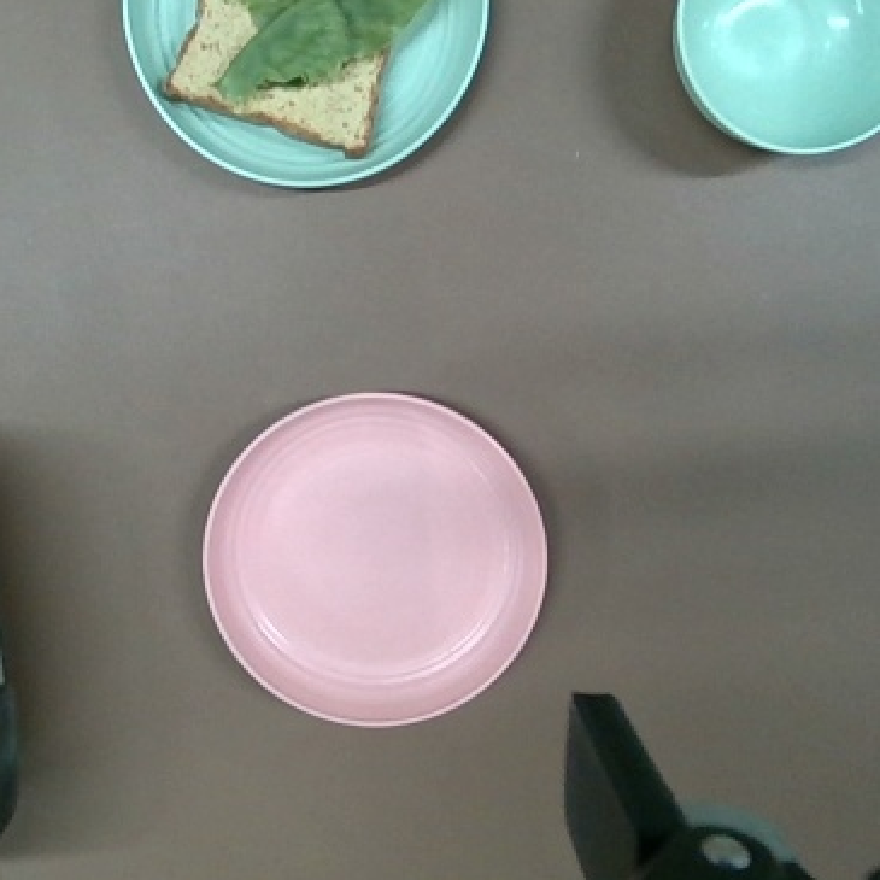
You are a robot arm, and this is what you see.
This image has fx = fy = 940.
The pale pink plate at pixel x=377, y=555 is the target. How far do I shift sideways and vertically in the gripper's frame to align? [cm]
Right: 2.5cm / down: 7.1cm
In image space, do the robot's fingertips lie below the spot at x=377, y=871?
No
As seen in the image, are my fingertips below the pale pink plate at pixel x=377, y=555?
Yes
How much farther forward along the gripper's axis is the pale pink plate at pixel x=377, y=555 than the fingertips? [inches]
15.4in
